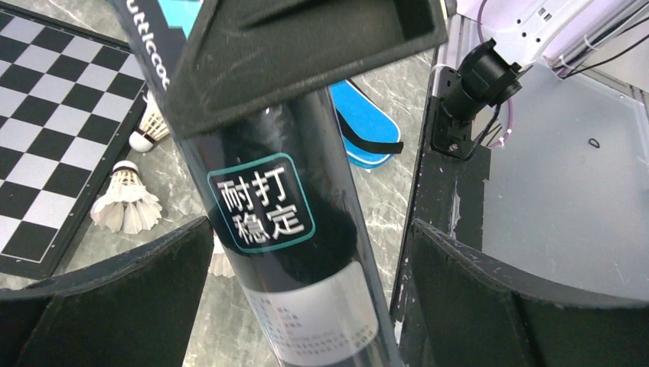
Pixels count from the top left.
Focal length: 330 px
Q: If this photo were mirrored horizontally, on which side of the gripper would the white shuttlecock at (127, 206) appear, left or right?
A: right
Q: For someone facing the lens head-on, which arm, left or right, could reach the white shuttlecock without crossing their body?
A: right
